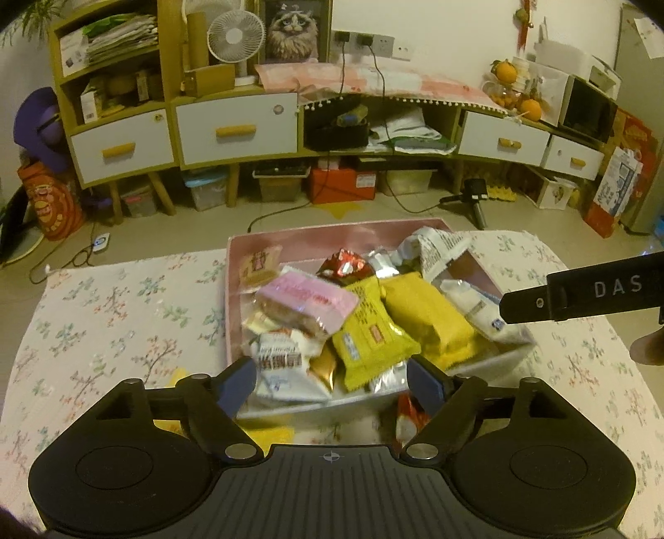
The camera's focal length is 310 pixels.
| estimated depth of the surface at column 259, row 97 | 0.765 m. |
| deeper of the surface at column 115, row 235 and the surface at column 274, row 503 | The surface at column 115, row 235. |
| the surface at column 355, row 120 depth value | 0.855 m. |
